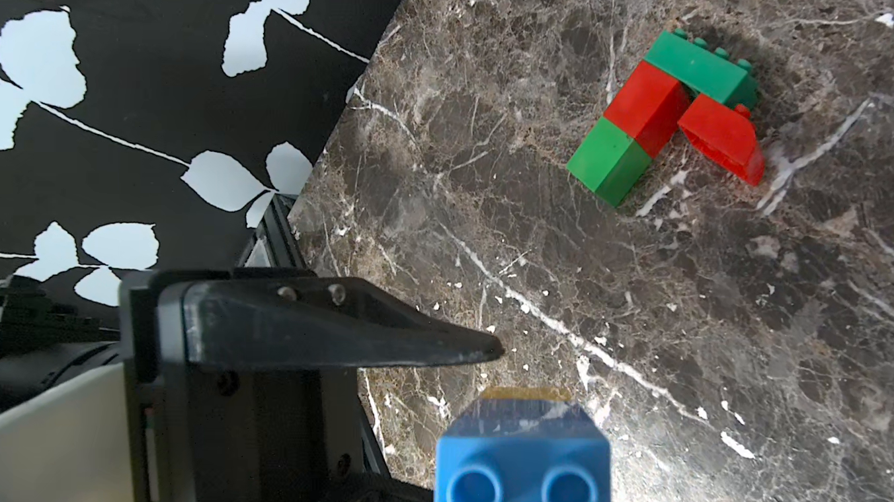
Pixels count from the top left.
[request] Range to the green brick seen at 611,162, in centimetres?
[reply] About 28.0 centimetres from the camera.
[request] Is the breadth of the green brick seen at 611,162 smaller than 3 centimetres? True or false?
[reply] False
